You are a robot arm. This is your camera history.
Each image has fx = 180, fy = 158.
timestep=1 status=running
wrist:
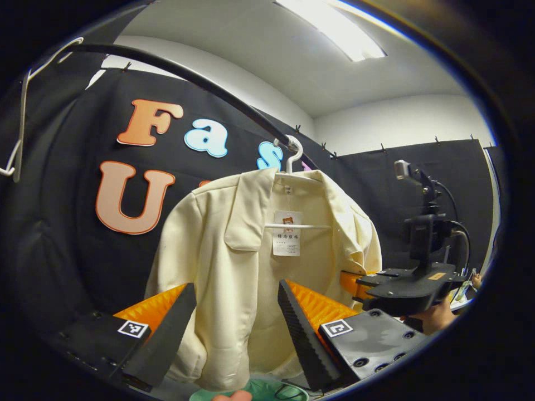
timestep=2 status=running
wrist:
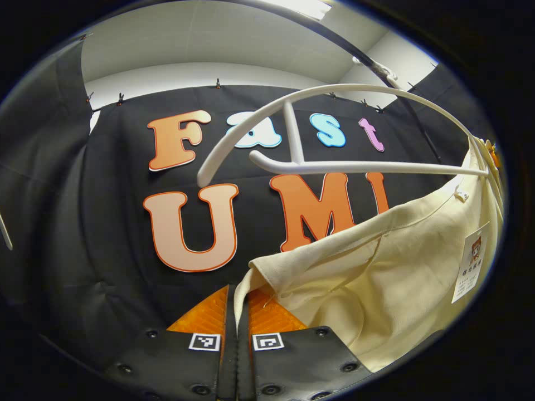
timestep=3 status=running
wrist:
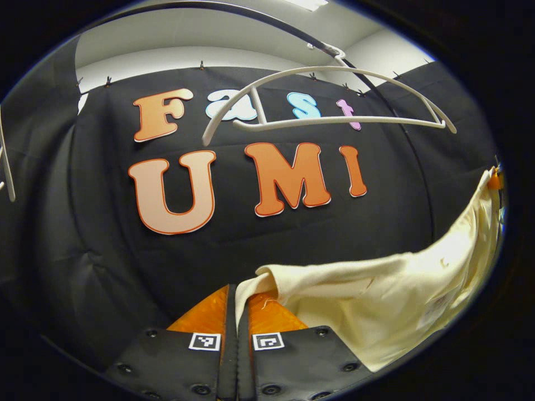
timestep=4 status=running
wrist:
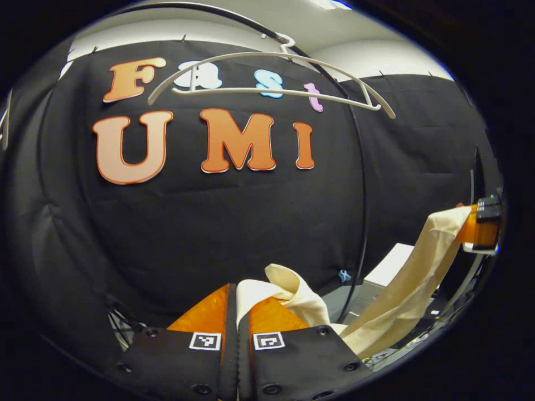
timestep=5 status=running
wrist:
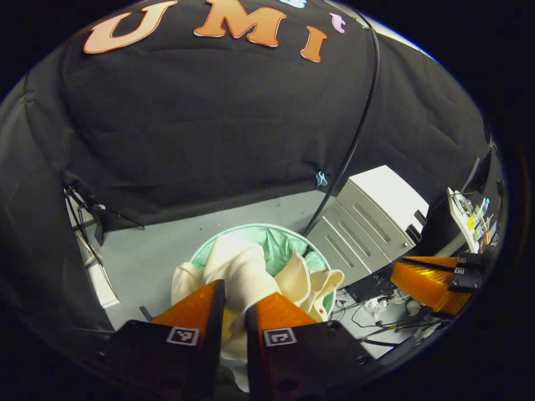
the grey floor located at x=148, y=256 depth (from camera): 74.6 cm.
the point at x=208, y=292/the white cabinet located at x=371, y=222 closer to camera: The point at x=208, y=292.
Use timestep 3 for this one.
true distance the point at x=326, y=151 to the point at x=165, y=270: 66.9 cm.
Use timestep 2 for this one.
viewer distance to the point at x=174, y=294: 45.8 cm.
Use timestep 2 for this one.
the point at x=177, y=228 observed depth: 51.2 cm.
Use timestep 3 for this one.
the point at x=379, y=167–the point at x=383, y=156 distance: 8.4 cm.
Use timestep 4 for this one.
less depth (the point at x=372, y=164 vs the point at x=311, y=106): The point at x=311, y=106.
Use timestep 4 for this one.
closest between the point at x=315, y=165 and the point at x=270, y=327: The point at x=270, y=327.
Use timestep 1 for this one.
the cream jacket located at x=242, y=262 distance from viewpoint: 24.8 cm.
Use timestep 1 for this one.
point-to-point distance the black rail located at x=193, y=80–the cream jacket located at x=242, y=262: 29.3 cm.
